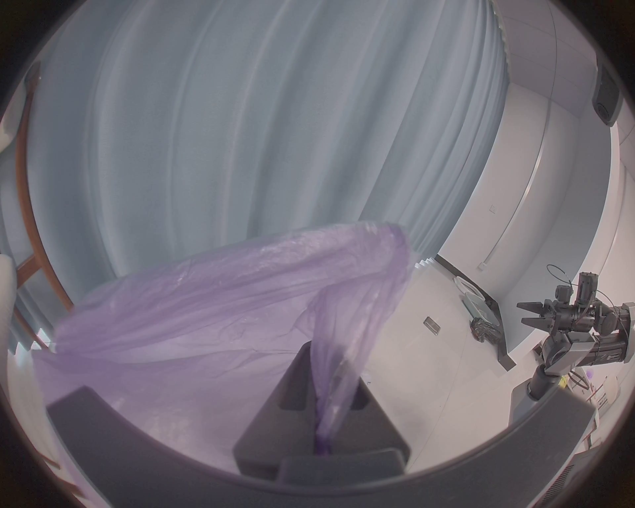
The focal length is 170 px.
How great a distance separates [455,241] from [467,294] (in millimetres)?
718

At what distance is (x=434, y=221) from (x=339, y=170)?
3.640ft

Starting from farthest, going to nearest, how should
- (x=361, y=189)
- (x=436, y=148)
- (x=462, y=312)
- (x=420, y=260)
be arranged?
(x=420, y=260), (x=462, y=312), (x=436, y=148), (x=361, y=189)

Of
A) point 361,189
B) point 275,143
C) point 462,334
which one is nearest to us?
point 275,143

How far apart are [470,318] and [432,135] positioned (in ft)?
4.645

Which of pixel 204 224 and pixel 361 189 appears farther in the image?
pixel 361 189

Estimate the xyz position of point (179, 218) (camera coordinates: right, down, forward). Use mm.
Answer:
(-263, -69, 266)

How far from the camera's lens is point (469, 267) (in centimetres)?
164.4

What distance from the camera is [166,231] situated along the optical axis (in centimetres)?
28.0

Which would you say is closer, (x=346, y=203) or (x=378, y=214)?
(x=346, y=203)

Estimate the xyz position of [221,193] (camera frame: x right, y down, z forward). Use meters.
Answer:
(-0.151, -0.095, 0.238)

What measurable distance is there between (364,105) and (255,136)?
11.58 inches

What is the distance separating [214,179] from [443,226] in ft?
5.817

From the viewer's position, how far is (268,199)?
364mm

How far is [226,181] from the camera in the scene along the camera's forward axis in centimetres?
23.1

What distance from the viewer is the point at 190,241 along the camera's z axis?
286 mm

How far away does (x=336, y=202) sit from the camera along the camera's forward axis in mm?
487

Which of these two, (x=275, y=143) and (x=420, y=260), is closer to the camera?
(x=275, y=143)

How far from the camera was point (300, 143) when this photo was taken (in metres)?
0.305

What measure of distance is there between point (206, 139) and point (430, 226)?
4.647 feet

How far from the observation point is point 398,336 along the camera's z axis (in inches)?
31.50

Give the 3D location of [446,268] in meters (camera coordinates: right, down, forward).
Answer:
(1.625, 0.177, 1.849)

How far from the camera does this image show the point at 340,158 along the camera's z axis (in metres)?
0.420
